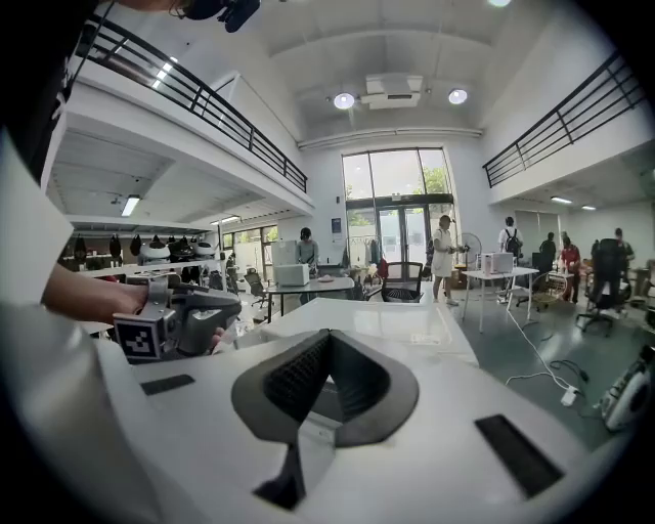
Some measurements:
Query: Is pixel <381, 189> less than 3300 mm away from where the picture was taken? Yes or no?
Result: No.
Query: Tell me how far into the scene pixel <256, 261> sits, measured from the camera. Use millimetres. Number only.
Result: 6091
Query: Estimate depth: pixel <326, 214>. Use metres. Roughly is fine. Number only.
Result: 5.11
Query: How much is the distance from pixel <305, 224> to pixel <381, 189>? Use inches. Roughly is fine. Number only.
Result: 111
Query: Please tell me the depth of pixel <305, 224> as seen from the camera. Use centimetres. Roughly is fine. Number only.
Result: 532
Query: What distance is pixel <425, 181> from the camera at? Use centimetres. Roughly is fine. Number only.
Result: 434
